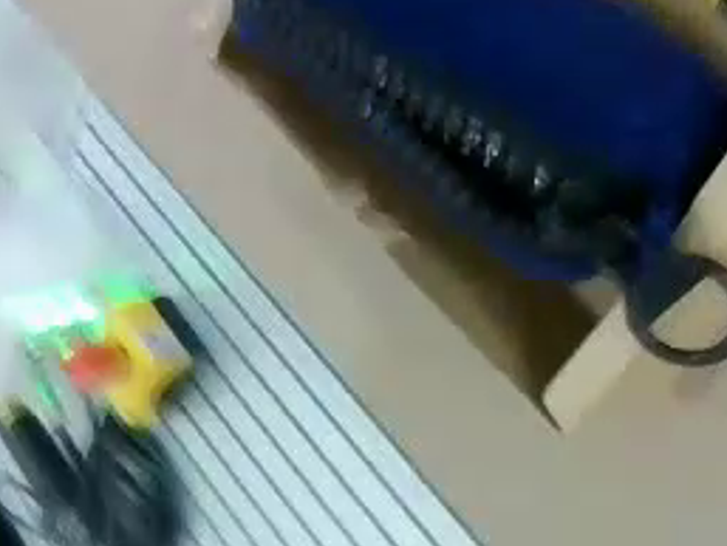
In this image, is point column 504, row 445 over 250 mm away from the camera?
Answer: yes
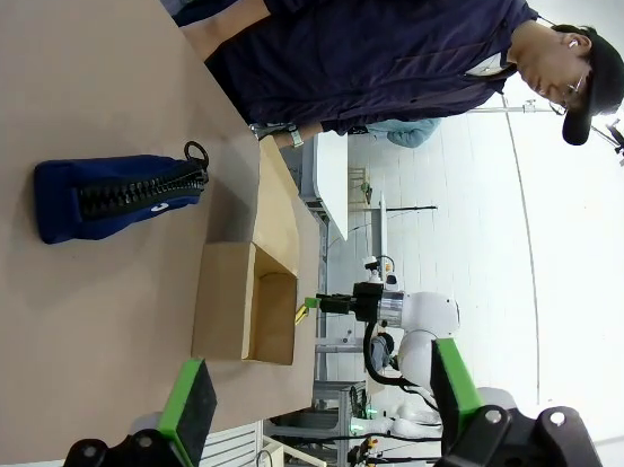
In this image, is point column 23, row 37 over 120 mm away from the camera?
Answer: yes
